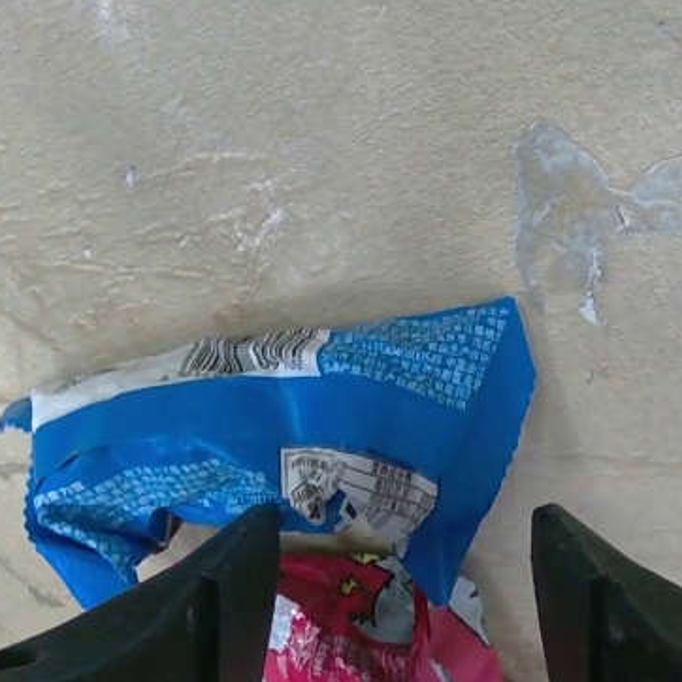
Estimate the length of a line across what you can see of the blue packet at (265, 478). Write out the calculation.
Real size ≈ 9.8 cm
Edge pixels: (27, 511), (514, 445)
Size in pixels = sqrt((514 - 27)^2 + (511 - 445)^2) = 491 px
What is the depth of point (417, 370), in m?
0.134
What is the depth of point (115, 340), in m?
0.165
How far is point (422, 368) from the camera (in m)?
0.134
